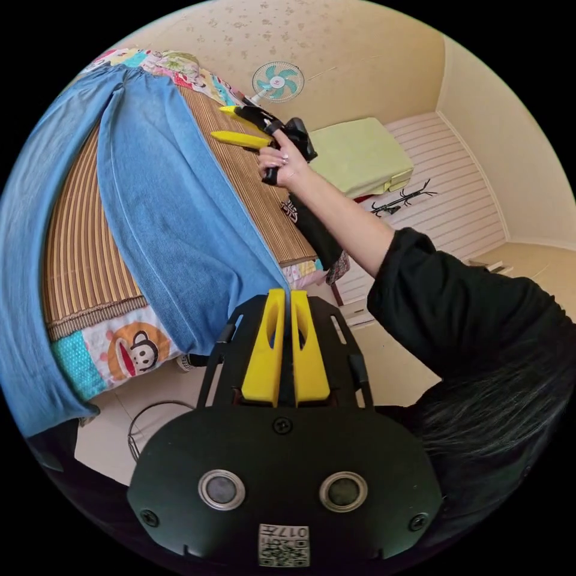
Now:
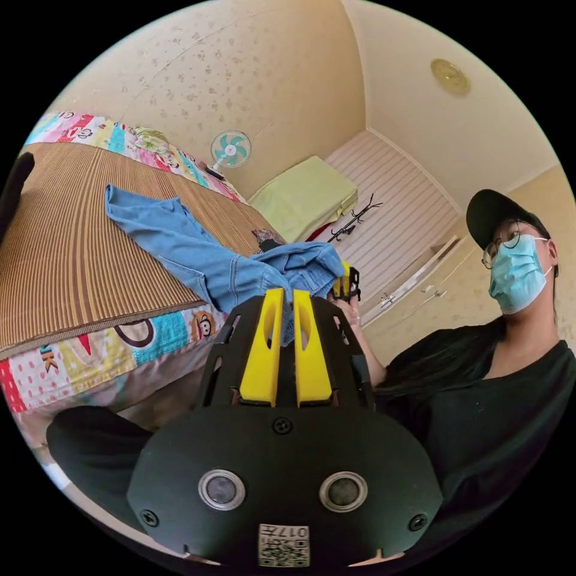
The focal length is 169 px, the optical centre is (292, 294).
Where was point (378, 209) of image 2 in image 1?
[429, 198]
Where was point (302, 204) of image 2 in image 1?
[348, 165]
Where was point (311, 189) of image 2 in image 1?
[362, 151]
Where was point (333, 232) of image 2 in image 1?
[374, 206]
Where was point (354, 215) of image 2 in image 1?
[402, 195]
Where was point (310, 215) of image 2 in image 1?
[355, 178]
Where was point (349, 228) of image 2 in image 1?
[393, 208]
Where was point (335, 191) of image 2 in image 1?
[389, 161]
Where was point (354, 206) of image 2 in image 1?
[405, 185]
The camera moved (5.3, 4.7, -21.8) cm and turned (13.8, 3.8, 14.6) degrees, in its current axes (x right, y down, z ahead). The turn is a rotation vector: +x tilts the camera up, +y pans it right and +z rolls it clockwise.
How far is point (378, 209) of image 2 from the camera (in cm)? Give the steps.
Same point in image 1: (429, 198)
Lens distortion: too large to triangulate
Depth by eye: about 218.2 cm
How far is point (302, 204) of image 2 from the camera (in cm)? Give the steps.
Same point in image 1: (348, 165)
Lens distortion: too large to triangulate
Depth by eye: about 211.6 cm
